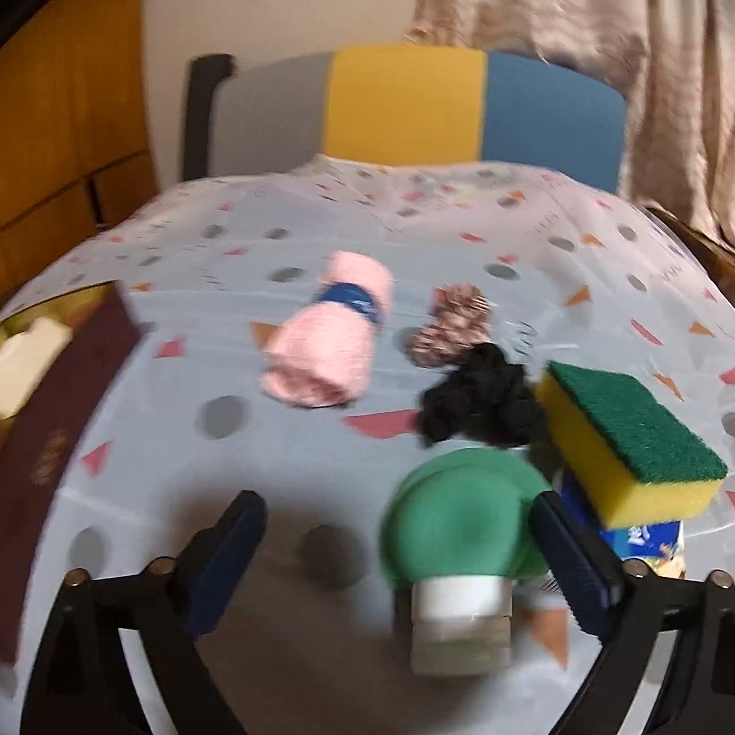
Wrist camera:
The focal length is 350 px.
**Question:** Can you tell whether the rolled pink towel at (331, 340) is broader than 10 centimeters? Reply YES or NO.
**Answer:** NO

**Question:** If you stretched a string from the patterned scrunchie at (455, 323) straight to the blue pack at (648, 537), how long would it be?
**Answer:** around 16.1 centimeters

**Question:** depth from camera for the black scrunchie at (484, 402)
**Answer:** around 15.4 centimeters

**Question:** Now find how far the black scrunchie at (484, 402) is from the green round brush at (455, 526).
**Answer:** around 6.3 centimeters

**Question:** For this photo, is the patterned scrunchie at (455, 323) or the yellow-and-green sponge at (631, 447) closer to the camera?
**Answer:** the yellow-and-green sponge

